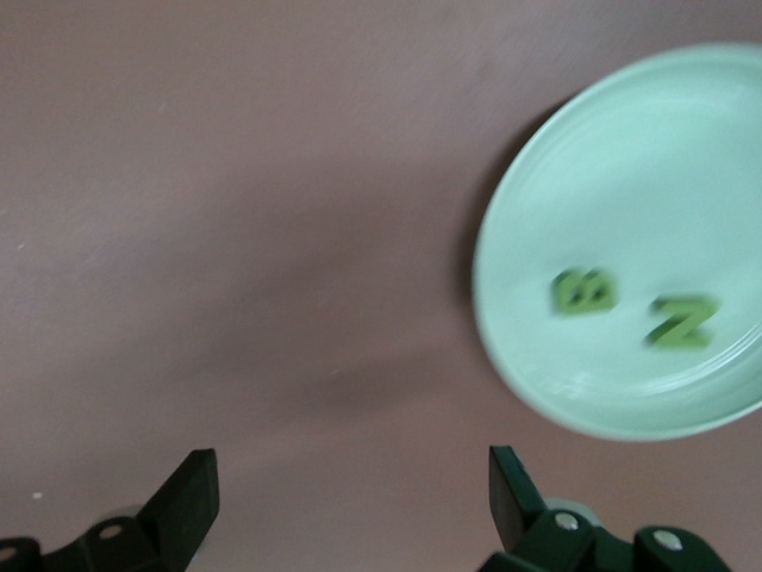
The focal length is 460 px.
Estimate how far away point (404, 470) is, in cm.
30.0
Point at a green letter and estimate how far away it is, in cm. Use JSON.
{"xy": [679, 333], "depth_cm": 25.7}
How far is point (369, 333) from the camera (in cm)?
27.0
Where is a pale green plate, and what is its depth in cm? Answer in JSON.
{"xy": [636, 185], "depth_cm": 23.8}
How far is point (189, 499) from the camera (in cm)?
12.6
